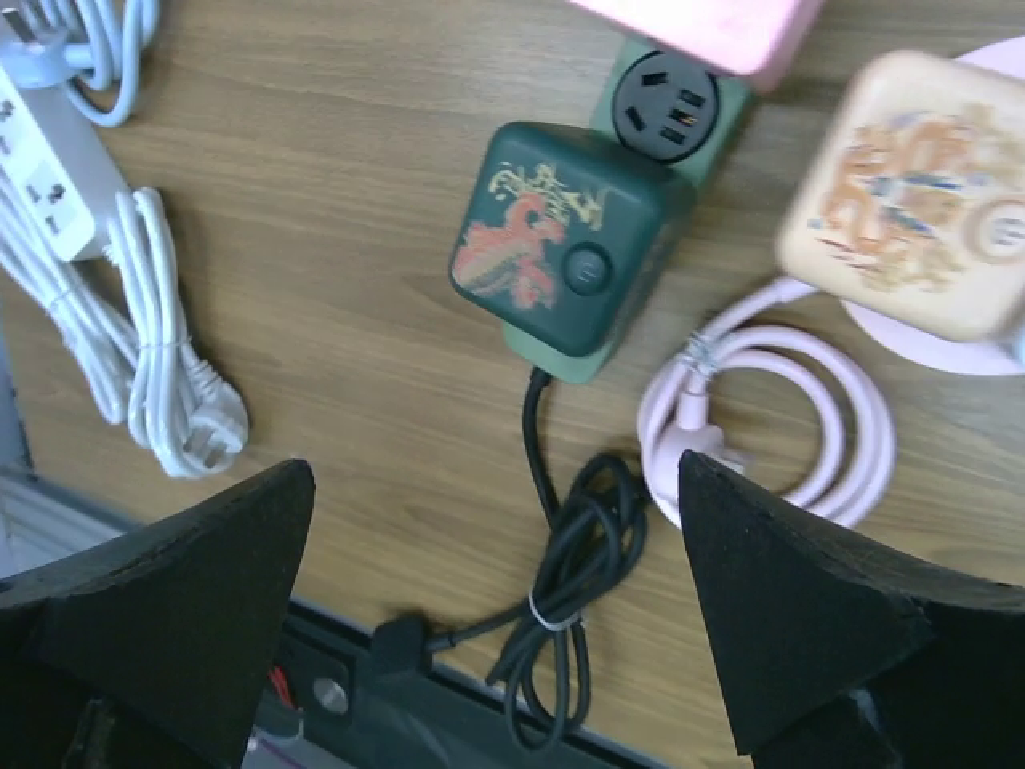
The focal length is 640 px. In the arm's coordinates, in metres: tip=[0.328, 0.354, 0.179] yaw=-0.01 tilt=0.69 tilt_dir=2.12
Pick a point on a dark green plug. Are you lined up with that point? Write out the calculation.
Dark green plug: pixel (553, 257)
Spot straight below the gripper: (637, 339)
Error right in the image ≈ -0.005 m
Error up in the image ≈ 0.044 m
Image right, in the arm's axes = (cos(yaw), sin(yaw)) = (cos(-0.01), sin(-0.01)) = (1.000, -0.010)
Image up, in the arm's axes = (-sin(yaw), cos(yaw)) = (0.010, 1.000)
Move = error right × image right + error up × image up = -0.005 × (1.000, -0.010) + 0.044 × (0.010, 1.000) = (-0.005, 0.044) m
New position = tip + move = (0.328, 0.354) + (-0.005, 0.044) = (0.323, 0.398) m
Length of the move = √((-0.005)² + 0.044²) = 0.044 m
Lined up (within 0.02 m)? 0.044 ≥ 0.02, so no
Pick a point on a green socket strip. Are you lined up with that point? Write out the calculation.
Green socket strip: pixel (681, 98)
Spot straight below the gripper: (637, 339)
Error right in the image ≈ 0.019 m
Error up in the image ≈ 0.092 m
Image right, in the arm's axes = (cos(yaw), sin(yaw)) = (cos(-0.01), sin(-0.01)) = (1.000, -0.010)
Image up, in the arm's axes = (-sin(yaw), cos(yaw)) = (0.010, 1.000)
Move = error right × image right + error up × image up = 0.019 × (1.000, -0.010) + 0.092 × (0.010, 1.000) = (0.020, 0.092) m
New position = tip + move = (0.328, 0.354) + (0.020, 0.092) = (0.348, 0.446) m
Length of the move = √(0.020² + 0.092²) = 0.094 m
Lined up (within 0.02 m)? 0.094 ≥ 0.02, so no
